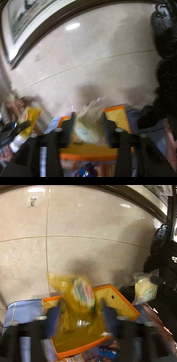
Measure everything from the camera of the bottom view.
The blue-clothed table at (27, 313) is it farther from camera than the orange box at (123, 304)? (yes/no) no
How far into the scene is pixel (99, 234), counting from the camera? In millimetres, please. The depth is 319 mm.
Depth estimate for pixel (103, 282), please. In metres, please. I'd say 0.441 m.
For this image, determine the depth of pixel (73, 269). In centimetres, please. 36.1 cm.
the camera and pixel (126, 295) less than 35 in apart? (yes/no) yes
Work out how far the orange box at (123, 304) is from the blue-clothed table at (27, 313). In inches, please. Roughly 16.6 in in a straight line.
